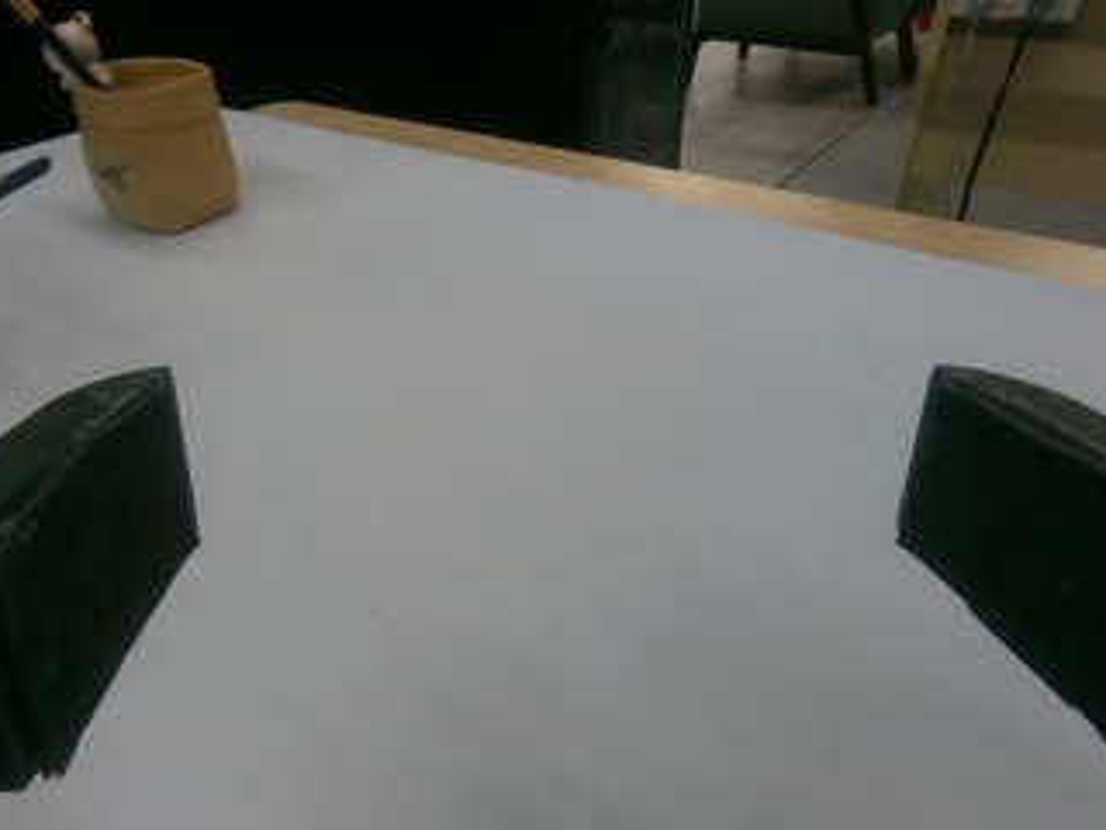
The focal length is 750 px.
Question: will need to grip the tan cup, how wide is it
Measure in metres. Tell me briefly.
Answer: The tan cup measures 0.074 metres across.

Question: Give me the depth of the pencil located at (84, 74). Measure in metres. Tell me briefly.
Answer: Looking through the camera, the pencil located at (84, 74) is about 0.383 metres away.

